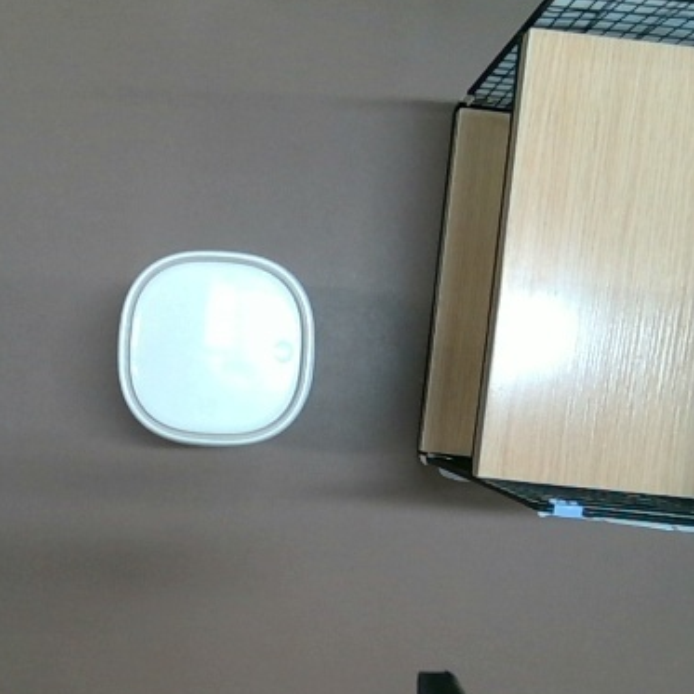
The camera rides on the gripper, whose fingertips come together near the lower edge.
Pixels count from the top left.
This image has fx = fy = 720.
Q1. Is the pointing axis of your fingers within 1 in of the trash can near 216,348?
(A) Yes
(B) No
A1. (B)

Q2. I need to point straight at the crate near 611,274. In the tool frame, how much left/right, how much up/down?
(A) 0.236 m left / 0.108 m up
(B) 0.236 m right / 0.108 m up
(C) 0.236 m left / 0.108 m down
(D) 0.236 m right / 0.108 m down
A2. (B)

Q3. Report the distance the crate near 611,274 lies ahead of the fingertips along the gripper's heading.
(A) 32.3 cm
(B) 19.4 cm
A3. (A)

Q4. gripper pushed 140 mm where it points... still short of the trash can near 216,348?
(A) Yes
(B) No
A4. (A)

